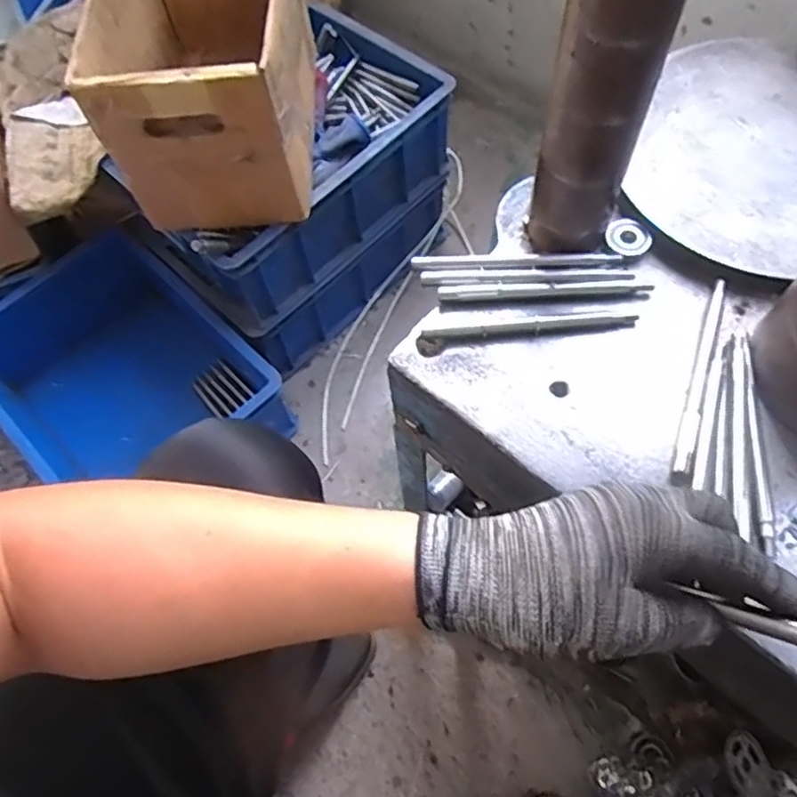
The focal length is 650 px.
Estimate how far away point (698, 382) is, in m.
0.46
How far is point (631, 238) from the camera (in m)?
0.51
